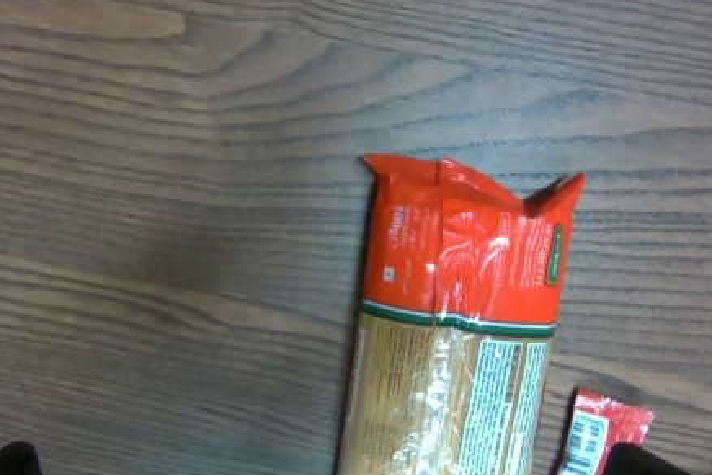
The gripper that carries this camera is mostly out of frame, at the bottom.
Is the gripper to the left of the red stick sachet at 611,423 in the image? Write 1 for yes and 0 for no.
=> 1
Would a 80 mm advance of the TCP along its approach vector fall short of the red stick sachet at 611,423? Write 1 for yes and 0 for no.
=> 1
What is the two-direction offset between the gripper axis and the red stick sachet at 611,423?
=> right: 137 mm; down: 92 mm
